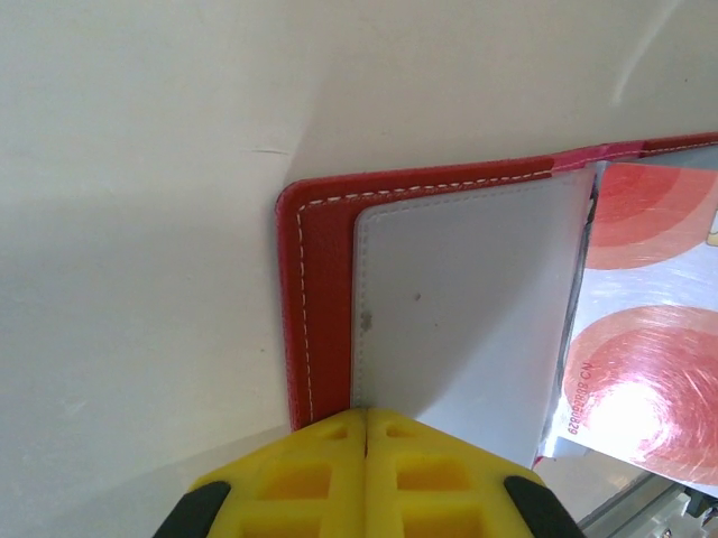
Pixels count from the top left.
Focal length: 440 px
proximity winner the open card holder at (320, 291) vs the spot at (684, 18)	The open card holder at (320, 291)
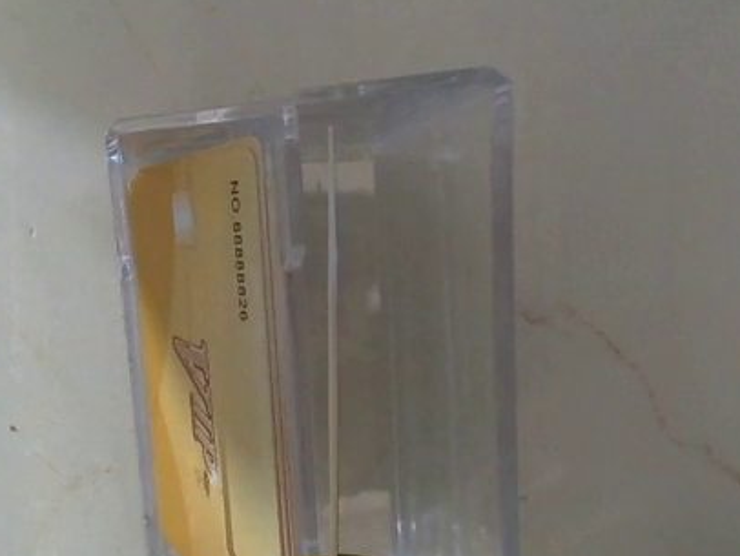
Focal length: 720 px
proximity winner the spot at (239, 143) vs the spot at (328, 102)	The spot at (239, 143)
